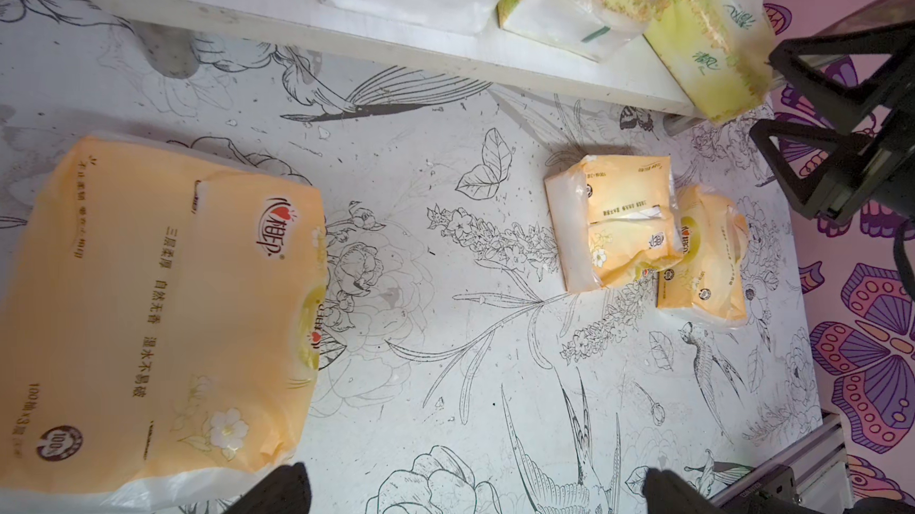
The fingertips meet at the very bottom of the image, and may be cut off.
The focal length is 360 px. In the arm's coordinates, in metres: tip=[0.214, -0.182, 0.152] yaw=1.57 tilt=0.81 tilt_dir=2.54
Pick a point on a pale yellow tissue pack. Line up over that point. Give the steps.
Pale yellow tissue pack: at (151, 356)
Spot straight below the gripper: (357, 412)
Offset right in the picture ≈ -0.089 m
Offset up in the picture ≈ 0.032 m
Picture right, in the arm's axes = (cos(yaw), sin(yaw)) = (cos(1.57), sin(1.57)) = (0.001, 1.000)
Picture up, in the arm's axes = (-sin(yaw), cos(yaw)) = (-1.000, 0.001)
Move = offset right × picture right + offset up × picture up = -0.089 × (0.001, 1.000) + 0.032 × (-1.000, 0.001) = (-0.032, -0.089) m
New position = tip + move = (0.214, -0.182) + (-0.032, -0.089) = (0.182, -0.271) m
Length of the move = √((-0.032)² + (-0.089)²) = 0.095 m
Lined up to begin with (within 0.02 m)? 0.095 ≥ 0.02, so no
